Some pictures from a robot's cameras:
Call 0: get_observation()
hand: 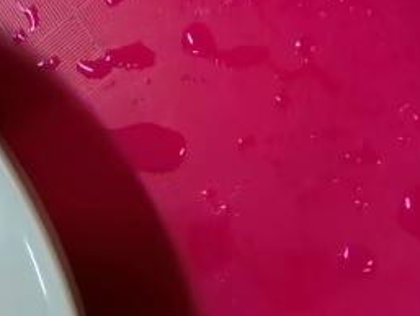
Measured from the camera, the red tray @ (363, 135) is 8.4 centimeters away.
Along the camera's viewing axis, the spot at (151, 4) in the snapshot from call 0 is 8.7 centimeters out.
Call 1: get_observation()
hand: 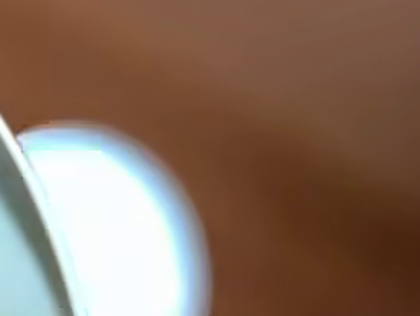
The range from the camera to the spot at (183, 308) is 37.2 centimeters.
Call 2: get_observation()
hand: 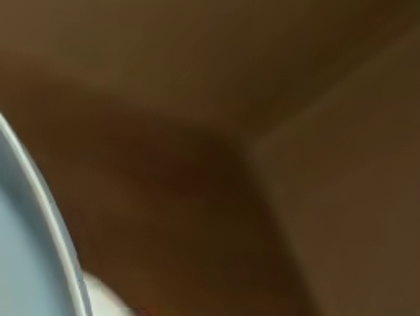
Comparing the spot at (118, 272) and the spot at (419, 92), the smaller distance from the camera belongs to the spot at (118, 272).
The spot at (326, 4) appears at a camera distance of 70.4 centimeters.
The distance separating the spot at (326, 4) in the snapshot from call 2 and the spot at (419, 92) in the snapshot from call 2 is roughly 18.2 centimeters.
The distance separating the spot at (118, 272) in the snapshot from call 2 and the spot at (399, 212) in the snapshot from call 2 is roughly 42.4 centimeters.
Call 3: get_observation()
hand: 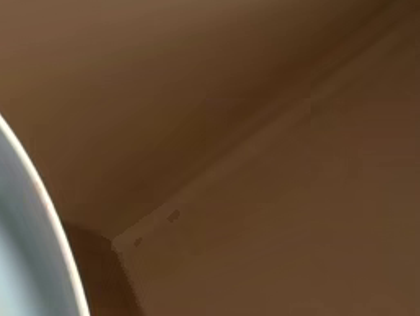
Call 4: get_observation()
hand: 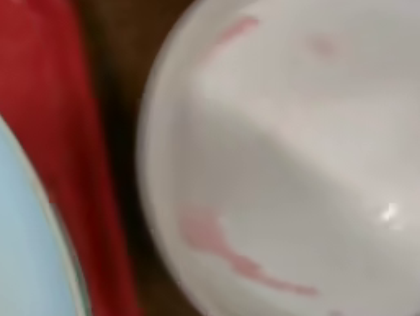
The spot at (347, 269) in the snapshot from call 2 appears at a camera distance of 77.8 centimeters.
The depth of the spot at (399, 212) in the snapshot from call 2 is 75.9 centimeters.
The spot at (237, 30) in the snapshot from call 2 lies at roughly 67.8 centimeters from the camera.
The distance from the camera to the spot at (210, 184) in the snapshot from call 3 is 88.1 centimeters.
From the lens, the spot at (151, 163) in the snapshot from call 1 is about 44.0 centimeters away.
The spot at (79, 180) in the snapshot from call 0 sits 9.1 centimeters from the camera.
